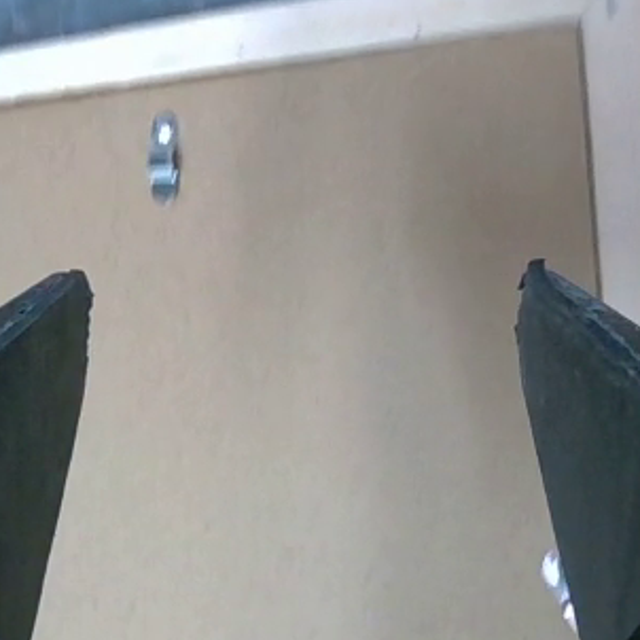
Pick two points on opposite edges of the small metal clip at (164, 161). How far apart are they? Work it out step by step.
Physical size ≈ 2.5 cm
Opposite edges: (164, 113), (164, 202)
Size in pixels = 202 - 113 = 89 px
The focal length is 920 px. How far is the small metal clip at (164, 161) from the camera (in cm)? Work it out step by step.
Depth = focal length × physical size / size in pixels = 920 × 2.5 / 89 = 25.8 cm
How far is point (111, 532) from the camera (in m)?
0.264
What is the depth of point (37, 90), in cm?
27.2
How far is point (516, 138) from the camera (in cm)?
22.0
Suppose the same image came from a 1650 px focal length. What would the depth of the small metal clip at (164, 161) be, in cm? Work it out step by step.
Depth = focal length × physical size / size in pixels = 1650 × 2.5 / 89 = 46.3 cm
